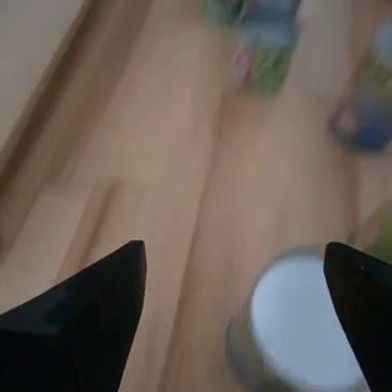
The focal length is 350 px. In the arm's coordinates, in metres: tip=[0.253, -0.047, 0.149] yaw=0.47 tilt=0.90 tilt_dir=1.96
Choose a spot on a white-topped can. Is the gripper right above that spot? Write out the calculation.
White-topped can: at (300, 326)
Going straight down, the gripper lands at: (201, 346)
Offset right in the picture ≈ 0.041 m
Offset up in the picture ≈ -0.005 m (measured parallel to the ground, though from here the point appears above the landing spot)
Picture right, in the arm's axes = (cos(yaw), sin(yaw)) = (cos(0.47), sin(0.47)) = (0.892, 0.453)
Picture up, in the arm's axes = (-sin(yaw), cos(yaw)) = (-0.453, 0.892)
Move = offset right × picture right + offset up × picture up = 0.041 × (0.892, 0.453) + (-0.005) × (-0.453, 0.892) = (0.039, 0.014) m
New position = tip + move = (0.253, -0.047) + (0.039, 0.014) = (0.292, -0.033) m
Distance to move = √(0.039² + 0.014²) = 0.041 m
Lined up (within 0.02 m)? 0.041 ≥ 0.02, so no
